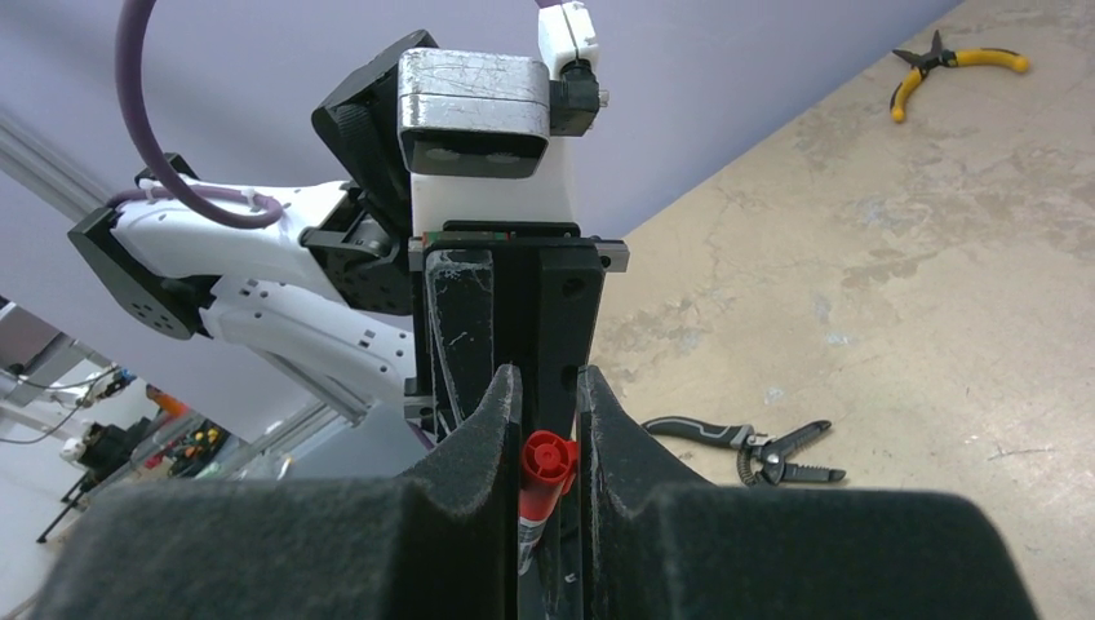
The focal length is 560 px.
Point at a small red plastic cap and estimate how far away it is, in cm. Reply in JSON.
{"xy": [545, 455], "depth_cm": 13.0}
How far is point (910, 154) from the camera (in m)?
0.546
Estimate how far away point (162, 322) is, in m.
0.455
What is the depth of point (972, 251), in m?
0.441
